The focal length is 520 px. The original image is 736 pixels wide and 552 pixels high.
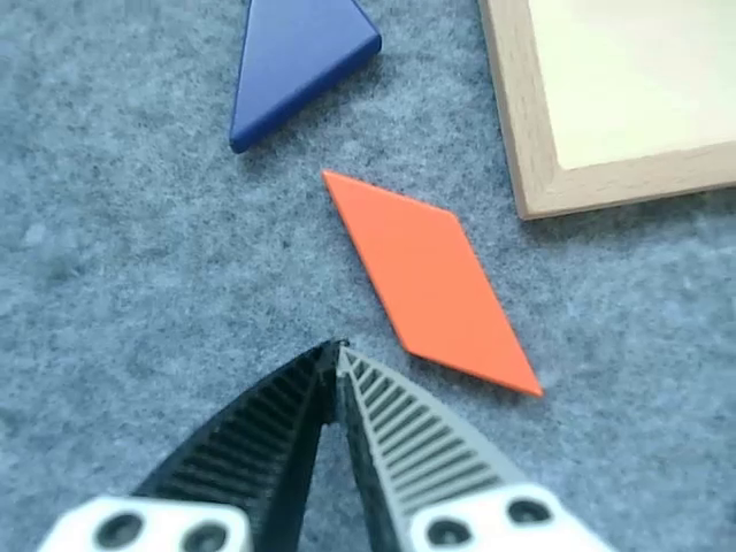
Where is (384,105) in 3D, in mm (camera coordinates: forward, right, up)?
(134, 4, 44)

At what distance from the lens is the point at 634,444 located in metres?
0.128

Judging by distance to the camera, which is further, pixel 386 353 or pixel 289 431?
pixel 386 353

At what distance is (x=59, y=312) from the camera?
5.32 inches

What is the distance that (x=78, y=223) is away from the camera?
13.5 centimetres

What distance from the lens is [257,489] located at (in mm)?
82

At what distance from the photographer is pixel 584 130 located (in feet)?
0.423

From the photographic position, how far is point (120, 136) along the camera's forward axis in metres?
0.136

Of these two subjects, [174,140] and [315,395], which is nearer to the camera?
[315,395]

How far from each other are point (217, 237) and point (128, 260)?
2.4 cm

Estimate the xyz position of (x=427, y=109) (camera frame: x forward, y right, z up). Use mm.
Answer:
(133, 15, 43)

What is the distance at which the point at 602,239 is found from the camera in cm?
13.0

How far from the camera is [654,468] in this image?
0.128 meters

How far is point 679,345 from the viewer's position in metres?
0.129

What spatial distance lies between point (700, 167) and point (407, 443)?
0.317ft

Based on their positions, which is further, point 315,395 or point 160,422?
point 160,422

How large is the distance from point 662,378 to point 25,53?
7.26 inches

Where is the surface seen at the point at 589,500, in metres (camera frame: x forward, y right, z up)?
(0.128, 0.054, -0.055)

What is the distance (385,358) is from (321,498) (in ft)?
0.124

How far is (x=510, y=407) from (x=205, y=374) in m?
0.078
